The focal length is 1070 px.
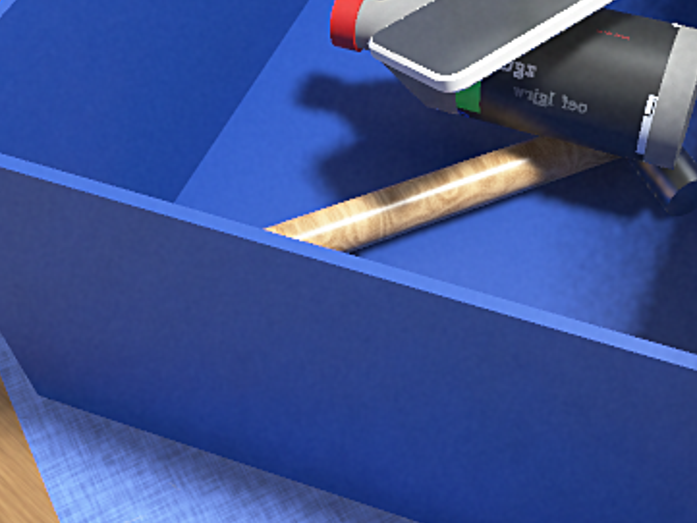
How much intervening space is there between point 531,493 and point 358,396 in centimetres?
7.6

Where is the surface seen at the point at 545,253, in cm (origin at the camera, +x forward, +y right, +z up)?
(54.0, 10.0, 0.4)

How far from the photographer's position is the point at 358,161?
0.59 meters

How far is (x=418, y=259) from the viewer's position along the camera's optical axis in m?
0.54

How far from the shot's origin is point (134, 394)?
0.47 m

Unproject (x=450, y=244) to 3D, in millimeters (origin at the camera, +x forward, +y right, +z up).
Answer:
(548, 52, 9)

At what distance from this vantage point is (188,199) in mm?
578

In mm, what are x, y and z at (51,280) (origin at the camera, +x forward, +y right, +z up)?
(415, -111, -8)

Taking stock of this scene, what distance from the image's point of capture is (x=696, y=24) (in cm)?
64.1

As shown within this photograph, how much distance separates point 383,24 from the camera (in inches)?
21.45

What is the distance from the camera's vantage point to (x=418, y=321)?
33.6 cm

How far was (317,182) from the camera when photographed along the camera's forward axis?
580 mm

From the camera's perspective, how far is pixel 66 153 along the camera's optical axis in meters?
0.47
